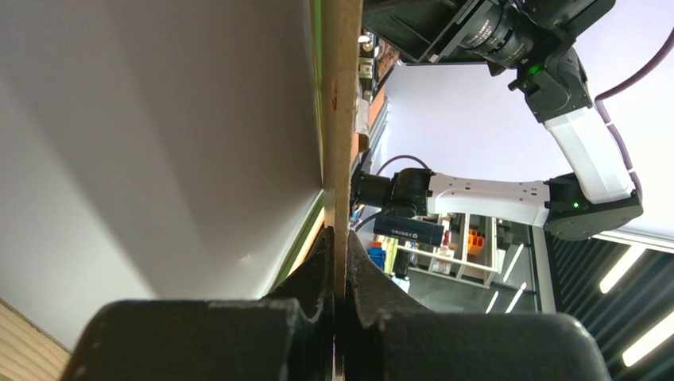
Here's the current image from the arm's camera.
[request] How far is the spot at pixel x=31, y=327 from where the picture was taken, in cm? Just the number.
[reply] 14.1
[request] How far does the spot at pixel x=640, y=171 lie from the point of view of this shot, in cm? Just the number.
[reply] 78.6
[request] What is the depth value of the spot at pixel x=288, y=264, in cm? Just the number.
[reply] 38.6
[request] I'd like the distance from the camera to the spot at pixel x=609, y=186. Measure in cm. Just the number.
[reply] 47.0
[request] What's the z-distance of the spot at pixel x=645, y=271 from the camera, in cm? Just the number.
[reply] 296.8
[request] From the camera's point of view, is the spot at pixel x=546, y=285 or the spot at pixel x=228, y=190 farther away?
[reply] spot at pixel x=546, y=285
